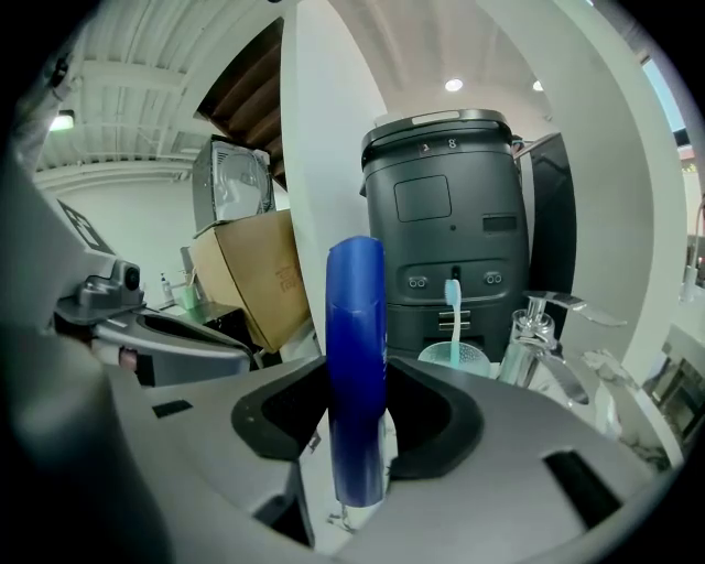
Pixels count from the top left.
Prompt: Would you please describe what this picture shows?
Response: A fisheye view from a gripper shows a smooth, upright object between its jaws, with bathroom items, a large dark container and a cardboard box beyond it in an indoor space.

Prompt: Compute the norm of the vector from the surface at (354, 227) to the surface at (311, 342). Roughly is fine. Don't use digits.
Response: sixty-nine centimetres

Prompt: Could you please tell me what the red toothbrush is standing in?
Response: The toothbrush is actually light blue and white; it's standing in a cup.

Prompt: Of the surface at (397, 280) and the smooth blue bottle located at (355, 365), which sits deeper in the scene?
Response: the surface at (397, 280)

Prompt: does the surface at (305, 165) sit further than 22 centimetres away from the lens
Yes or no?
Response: yes

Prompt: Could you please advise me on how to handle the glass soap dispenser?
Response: Hold it gently but firmly around its body and keep it upright, as glass can break and the contents may spill.

